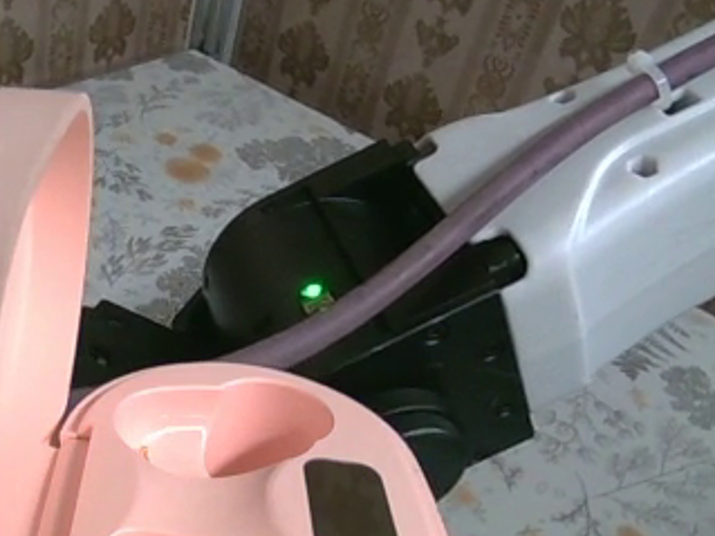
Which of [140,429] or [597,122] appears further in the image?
[597,122]

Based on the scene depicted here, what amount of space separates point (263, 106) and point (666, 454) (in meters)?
0.502

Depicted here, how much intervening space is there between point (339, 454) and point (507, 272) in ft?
0.358

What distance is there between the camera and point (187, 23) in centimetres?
99.3

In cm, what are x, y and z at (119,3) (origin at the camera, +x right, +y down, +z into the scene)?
(-24.3, -27.0, 88.2)

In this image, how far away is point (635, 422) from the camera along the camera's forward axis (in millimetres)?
631

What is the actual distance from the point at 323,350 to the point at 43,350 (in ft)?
0.349

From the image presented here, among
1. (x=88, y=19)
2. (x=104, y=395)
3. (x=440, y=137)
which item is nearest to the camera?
(x=104, y=395)

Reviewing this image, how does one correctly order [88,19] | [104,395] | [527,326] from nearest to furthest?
[104,395] → [527,326] → [88,19]

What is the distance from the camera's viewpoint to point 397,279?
7.43 inches

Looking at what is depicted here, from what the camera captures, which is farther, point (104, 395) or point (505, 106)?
point (505, 106)

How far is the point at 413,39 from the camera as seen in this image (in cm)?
90.7

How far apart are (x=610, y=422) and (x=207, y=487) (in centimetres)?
57.6

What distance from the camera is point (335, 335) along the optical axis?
182mm

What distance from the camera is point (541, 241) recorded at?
0.198 metres

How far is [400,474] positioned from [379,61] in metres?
0.874

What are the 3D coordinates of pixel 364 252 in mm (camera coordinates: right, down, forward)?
(1, -3, 209)

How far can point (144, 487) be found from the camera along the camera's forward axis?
0.082 m

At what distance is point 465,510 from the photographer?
513 millimetres

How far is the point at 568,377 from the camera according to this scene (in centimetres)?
22.0

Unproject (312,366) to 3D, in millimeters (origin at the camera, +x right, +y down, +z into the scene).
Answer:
(-10, 21, 189)

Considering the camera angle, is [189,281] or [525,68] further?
[525,68]

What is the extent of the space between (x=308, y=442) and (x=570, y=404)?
551 millimetres
